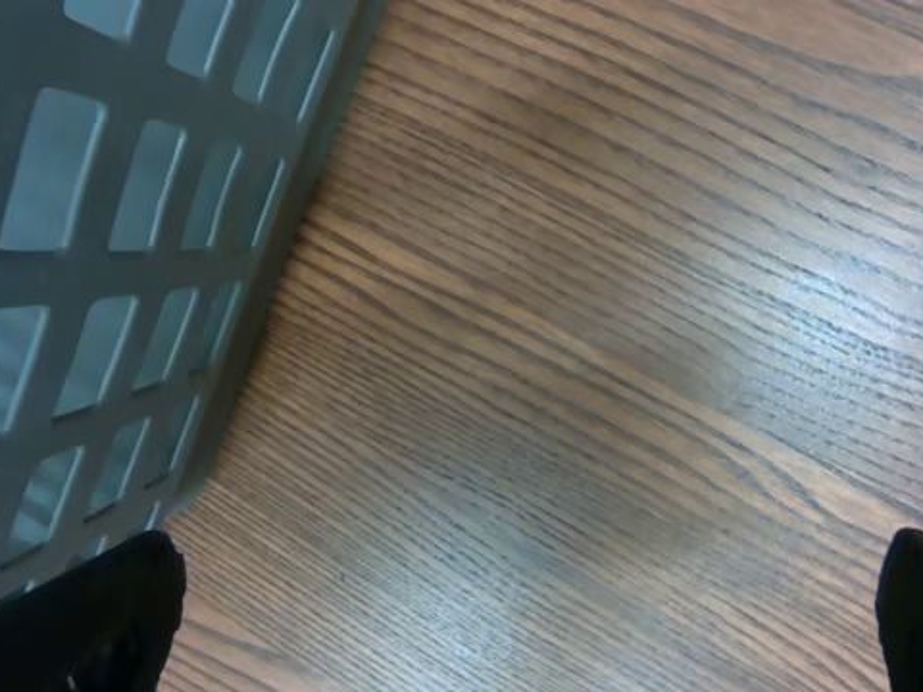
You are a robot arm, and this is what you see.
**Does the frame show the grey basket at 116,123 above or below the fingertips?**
above

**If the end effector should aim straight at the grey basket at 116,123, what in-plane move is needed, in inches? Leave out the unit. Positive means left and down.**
3.1, -2.3

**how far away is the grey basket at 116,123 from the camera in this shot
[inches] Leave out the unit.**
4.8

